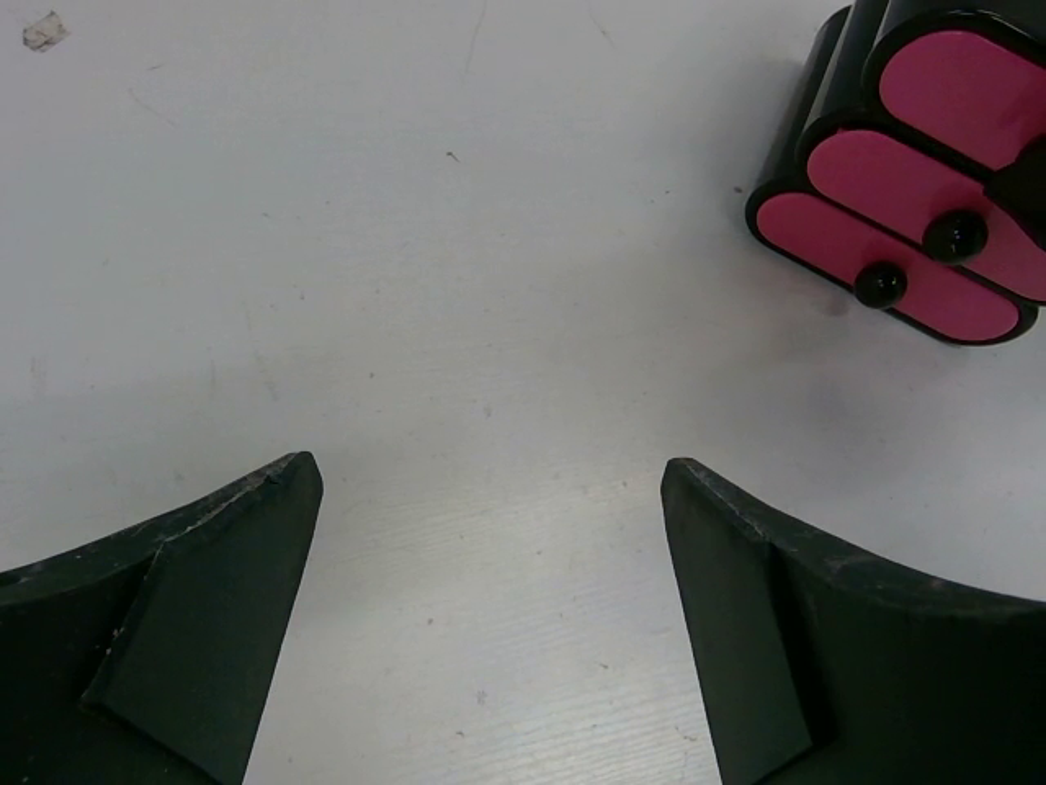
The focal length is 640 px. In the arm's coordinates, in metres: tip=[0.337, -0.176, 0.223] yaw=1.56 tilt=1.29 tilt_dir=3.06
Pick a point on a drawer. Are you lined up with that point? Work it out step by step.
Drawer: pixel (801, 224)
Spot straight below the gripper: (422, 578)
Gap right in the image ~ 0.227 m
Gap up in the image ~ 0.219 m
Image right, in the arm's axes = (cos(yaw), sin(yaw)) = (cos(1.56), sin(1.56)) = (0.011, 1.000)
Image up, in the arm's axes = (-sin(yaw), cos(yaw)) = (-1.000, 0.011)
Move = gap right * image right + gap up * image up = 0.227 * (0.011, 1.000) + 0.219 * (-1.000, 0.011) = (-0.217, 0.229) m
New position = tip + move = (0.337, -0.176) + (-0.217, 0.229) = (0.120, 0.053) m
Length of the move = sqrt((-0.217)**2 + 0.229**2) = 0.315 m
Lined up (within 0.02 m)? 0.315 >= 0.02, so no
